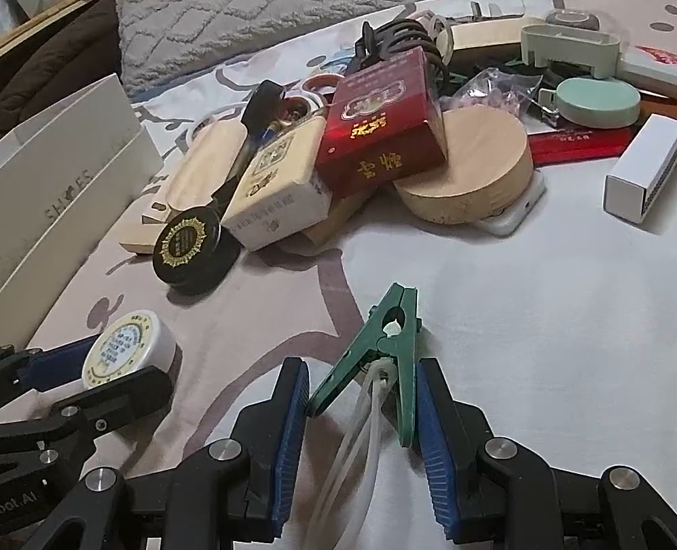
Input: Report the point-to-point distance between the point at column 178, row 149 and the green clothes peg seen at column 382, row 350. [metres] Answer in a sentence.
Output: The 3D distance between the point at column 178, row 149 and the green clothes peg seen at column 382, row 350 comes to 0.407 m.
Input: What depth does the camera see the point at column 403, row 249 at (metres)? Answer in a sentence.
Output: In camera coordinates, the point at column 403, row 249 has a depth of 0.176 m.
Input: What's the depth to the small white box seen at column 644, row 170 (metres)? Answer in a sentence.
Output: The distance from the camera to the small white box seen at column 644, row 170 comes out to 0.130 m.
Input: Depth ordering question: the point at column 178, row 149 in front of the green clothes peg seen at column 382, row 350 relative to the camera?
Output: no
